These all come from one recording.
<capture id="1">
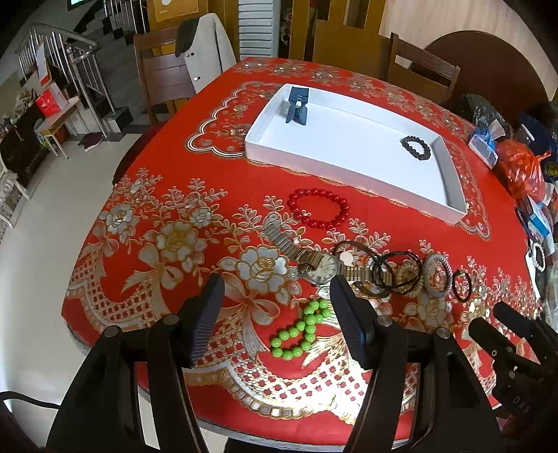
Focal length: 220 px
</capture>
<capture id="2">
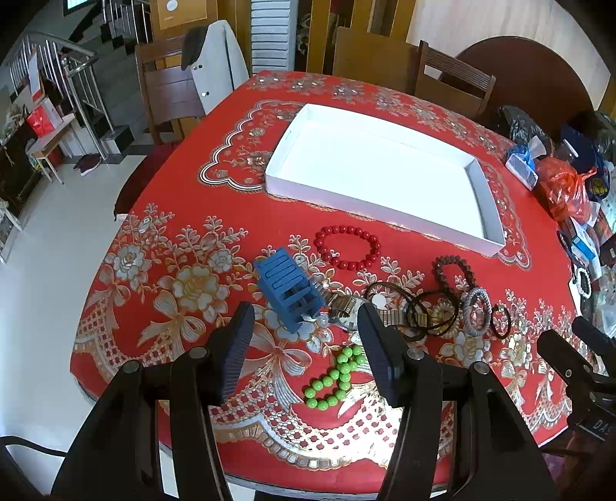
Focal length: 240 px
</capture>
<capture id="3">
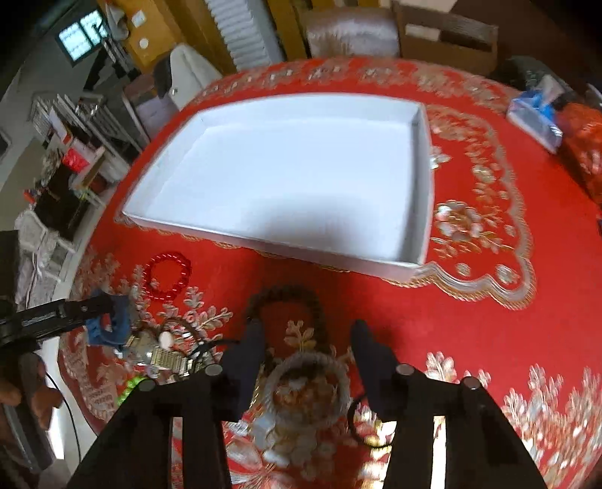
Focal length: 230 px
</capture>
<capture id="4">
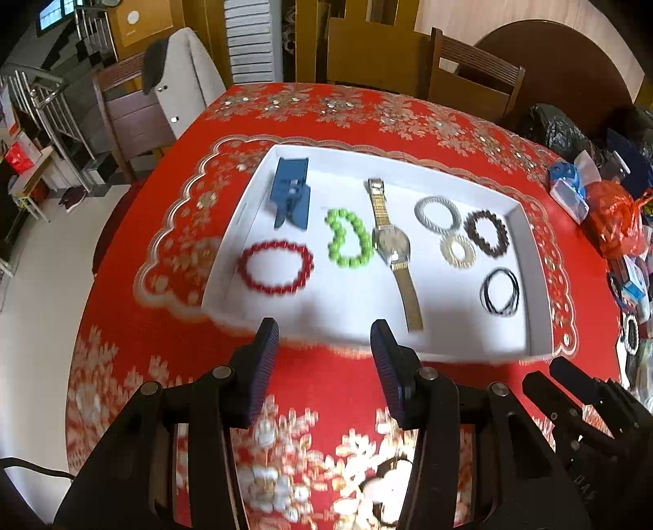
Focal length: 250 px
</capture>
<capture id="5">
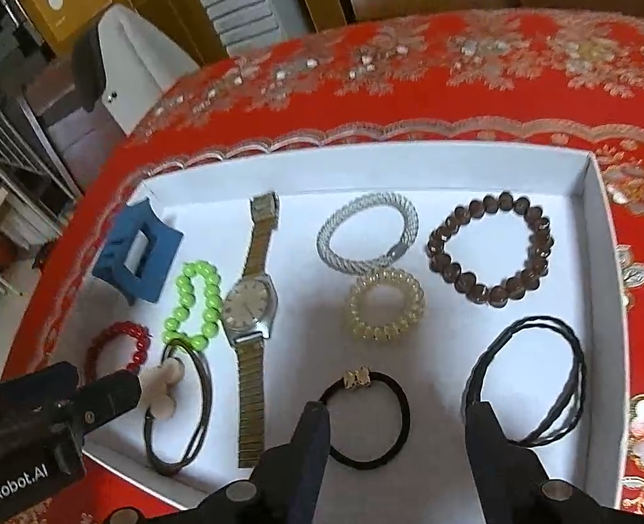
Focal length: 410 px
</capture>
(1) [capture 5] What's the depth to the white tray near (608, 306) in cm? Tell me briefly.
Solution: Roughly 14.1 cm.
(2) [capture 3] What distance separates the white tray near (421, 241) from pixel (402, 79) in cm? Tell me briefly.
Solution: Roughly 36.2 cm in a straight line.
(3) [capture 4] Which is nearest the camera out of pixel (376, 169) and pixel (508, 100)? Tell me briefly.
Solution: Pixel (376, 169) is closer.
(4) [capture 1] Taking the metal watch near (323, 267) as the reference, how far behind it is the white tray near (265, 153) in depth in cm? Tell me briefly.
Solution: Roughly 6.1 cm.
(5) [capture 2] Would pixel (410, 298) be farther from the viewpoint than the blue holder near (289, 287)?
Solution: yes
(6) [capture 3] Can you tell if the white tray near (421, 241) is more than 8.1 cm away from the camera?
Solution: yes
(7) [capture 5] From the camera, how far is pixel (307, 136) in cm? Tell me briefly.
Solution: Estimated at 32.8 cm.
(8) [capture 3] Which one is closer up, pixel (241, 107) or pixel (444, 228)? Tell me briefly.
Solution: Pretty sure it's pixel (444, 228).
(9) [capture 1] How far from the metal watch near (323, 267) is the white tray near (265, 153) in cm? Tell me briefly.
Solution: I'd say 15.8 cm.
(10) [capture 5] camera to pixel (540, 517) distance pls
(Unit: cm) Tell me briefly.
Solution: Estimated at 6.1 cm.
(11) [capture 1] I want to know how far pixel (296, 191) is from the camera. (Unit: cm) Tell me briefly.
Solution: Estimated at 26.0 cm.
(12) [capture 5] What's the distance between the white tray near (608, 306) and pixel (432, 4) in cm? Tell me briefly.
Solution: My estimate is 83.8 cm.
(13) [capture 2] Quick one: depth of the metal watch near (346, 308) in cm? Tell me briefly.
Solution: Approximately 20.4 cm.
